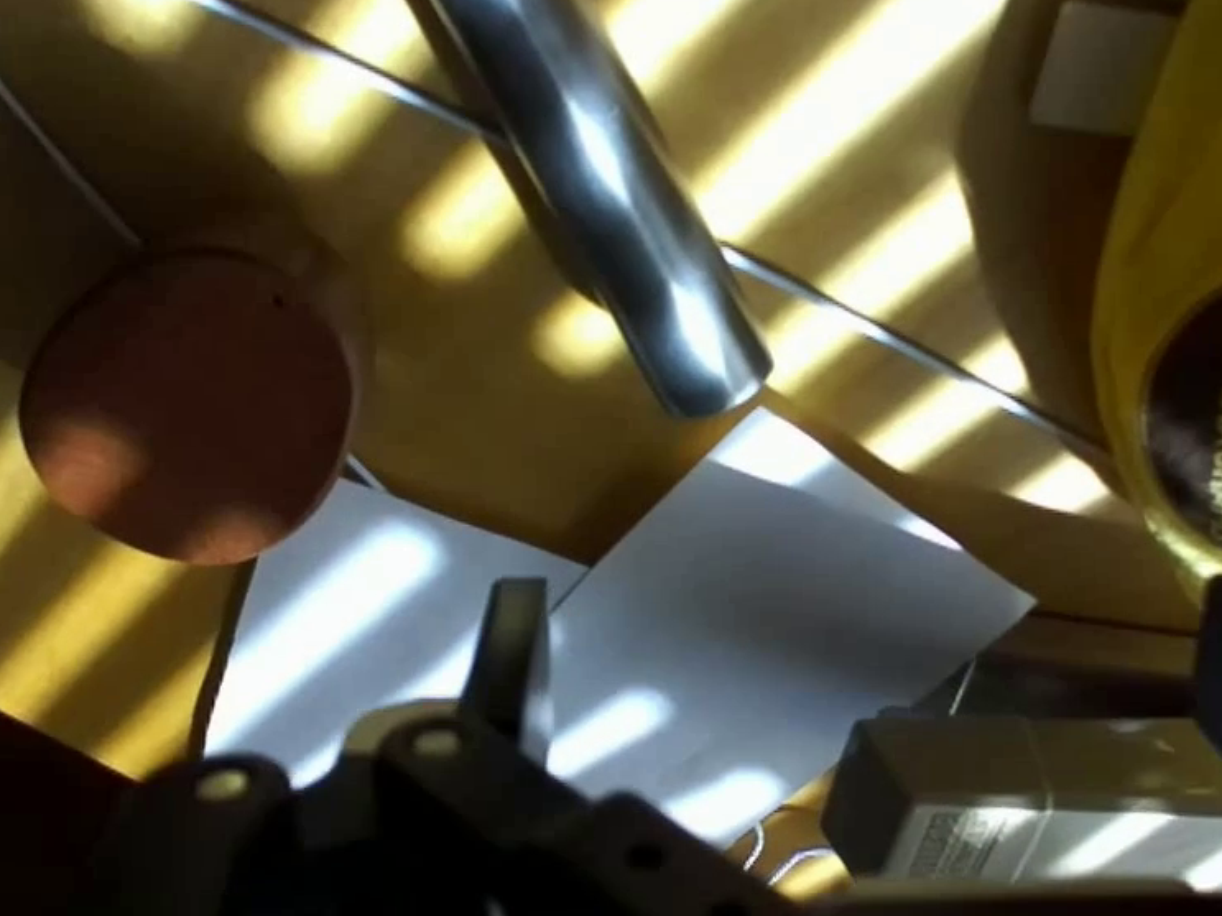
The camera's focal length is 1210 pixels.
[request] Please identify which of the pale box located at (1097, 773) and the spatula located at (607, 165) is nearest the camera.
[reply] the spatula
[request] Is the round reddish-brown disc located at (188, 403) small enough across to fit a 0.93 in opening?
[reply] no
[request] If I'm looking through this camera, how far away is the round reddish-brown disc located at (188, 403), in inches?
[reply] 8.0 in
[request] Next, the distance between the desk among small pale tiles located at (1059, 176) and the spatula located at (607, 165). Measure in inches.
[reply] 3.0 in
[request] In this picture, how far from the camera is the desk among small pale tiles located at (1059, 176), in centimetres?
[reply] 20.3 cm
